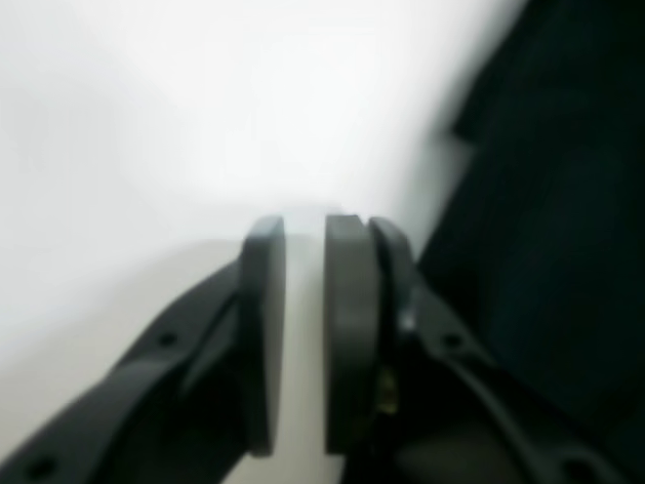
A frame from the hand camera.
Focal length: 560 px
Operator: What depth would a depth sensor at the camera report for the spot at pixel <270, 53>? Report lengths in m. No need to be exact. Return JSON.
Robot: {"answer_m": 0.13}
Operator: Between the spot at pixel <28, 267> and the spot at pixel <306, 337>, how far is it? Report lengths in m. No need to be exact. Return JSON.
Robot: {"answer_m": 0.07}
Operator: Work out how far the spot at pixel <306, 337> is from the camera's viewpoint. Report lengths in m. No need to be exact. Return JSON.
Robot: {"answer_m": 0.12}
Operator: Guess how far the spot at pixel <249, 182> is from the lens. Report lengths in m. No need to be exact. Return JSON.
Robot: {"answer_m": 0.13}
